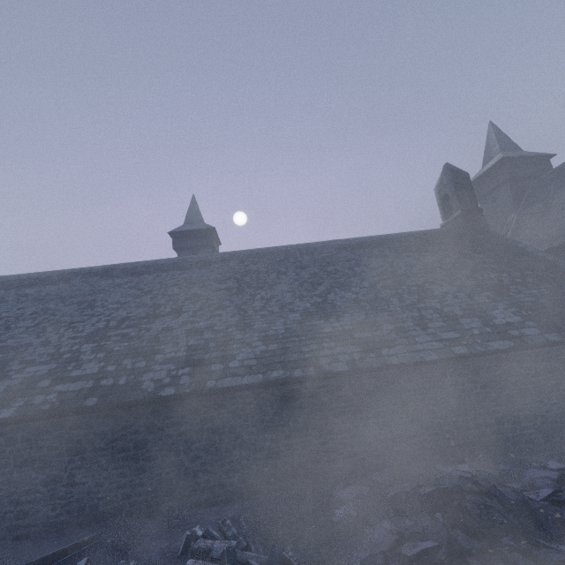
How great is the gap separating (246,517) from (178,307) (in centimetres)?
744

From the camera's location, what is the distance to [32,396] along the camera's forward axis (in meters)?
7.90

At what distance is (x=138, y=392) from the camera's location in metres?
7.80

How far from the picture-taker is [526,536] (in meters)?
4.34

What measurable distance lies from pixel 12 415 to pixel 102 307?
504cm

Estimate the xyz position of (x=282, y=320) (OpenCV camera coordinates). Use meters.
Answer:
(0.02, 1.34, 10.12)

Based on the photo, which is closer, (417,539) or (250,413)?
(417,539)

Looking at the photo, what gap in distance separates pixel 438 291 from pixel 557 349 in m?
3.74

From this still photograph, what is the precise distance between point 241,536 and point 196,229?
24632 mm

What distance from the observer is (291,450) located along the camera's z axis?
7.66 metres

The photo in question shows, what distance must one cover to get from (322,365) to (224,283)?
250 inches

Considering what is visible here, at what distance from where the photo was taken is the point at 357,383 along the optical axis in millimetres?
8125

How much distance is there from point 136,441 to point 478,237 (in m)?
17.5

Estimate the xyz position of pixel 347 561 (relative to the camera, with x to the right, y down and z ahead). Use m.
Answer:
(1.07, 4.61, 4.67)

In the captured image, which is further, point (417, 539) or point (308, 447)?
point (308, 447)

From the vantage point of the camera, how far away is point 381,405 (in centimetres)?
803

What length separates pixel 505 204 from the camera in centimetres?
2219

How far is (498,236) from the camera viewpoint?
579 inches

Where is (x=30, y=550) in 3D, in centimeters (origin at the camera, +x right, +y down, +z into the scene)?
(-580, 616, 650)

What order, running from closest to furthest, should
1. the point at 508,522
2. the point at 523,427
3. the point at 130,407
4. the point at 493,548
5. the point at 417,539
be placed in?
1. the point at 493,548
2. the point at 508,522
3. the point at 417,539
4. the point at 130,407
5. the point at 523,427

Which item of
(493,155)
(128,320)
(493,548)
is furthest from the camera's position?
(493,155)

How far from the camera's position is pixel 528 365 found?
8.48 meters

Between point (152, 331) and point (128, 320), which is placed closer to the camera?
point (152, 331)
